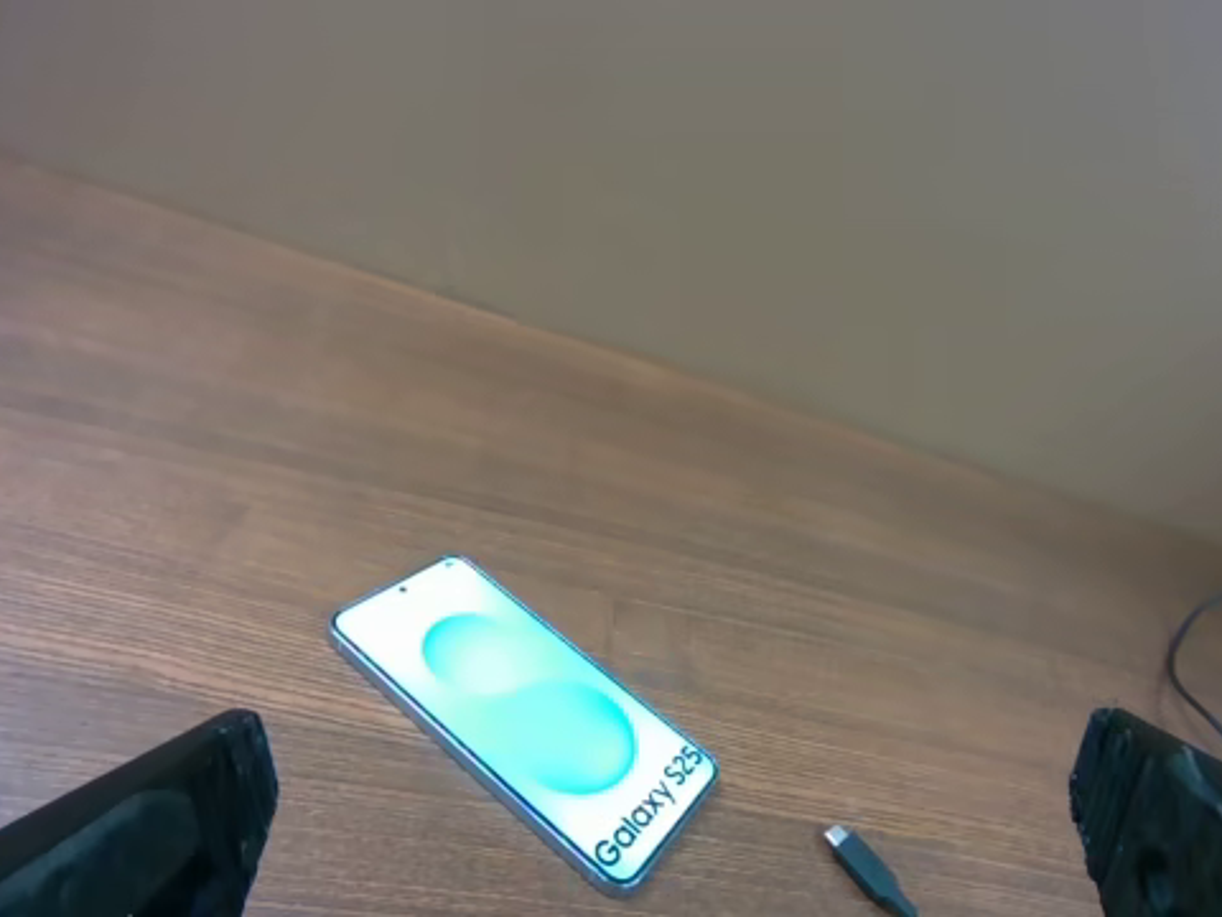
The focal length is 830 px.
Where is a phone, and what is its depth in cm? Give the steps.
Location: (574, 752)
Endpoints: (387, 588), (670, 836)
Apparent span = √((670 − 387)² + (836 − 588)²) = 376 px
Actual span ≈ 14.7 cm
Distance from the camera = focal length × actual span / apparent span = 830 × 14.7 / 376 = 32.4 cm
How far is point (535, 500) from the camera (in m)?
0.429
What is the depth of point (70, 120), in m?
0.519
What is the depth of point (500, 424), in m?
0.477
